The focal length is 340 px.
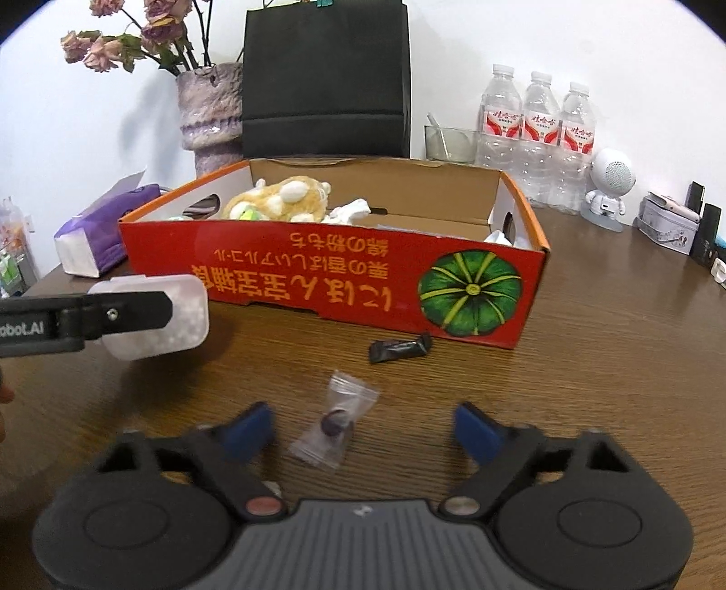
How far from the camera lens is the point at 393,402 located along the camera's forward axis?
0.567 ft

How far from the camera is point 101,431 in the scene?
0.148 m

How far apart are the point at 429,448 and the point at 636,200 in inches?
24.55

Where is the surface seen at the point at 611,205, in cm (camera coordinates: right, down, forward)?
(40.4, -19.9, 41.6)

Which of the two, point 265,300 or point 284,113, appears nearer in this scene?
point 265,300

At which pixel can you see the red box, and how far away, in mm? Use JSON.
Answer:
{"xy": [318, 282], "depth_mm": 208}

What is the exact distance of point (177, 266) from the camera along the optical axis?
23.3 centimetres

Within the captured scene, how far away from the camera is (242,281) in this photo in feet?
0.736

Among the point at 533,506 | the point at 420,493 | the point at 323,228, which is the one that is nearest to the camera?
the point at 533,506

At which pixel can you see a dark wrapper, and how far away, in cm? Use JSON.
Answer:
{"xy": [399, 350], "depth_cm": 19.5}

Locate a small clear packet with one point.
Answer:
(336, 420)

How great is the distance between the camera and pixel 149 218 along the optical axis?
0.850ft

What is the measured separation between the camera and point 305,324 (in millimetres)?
224

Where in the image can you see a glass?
(449, 143)

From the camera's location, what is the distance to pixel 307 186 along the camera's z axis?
277 mm

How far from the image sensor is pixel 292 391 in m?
0.179

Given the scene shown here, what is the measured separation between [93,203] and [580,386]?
0.466m

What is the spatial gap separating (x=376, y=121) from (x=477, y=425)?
42.6 cm

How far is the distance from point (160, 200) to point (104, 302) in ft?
0.727

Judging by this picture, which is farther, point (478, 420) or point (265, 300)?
point (265, 300)

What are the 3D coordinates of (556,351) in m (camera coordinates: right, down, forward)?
(0.128, 0.017, 0.200)
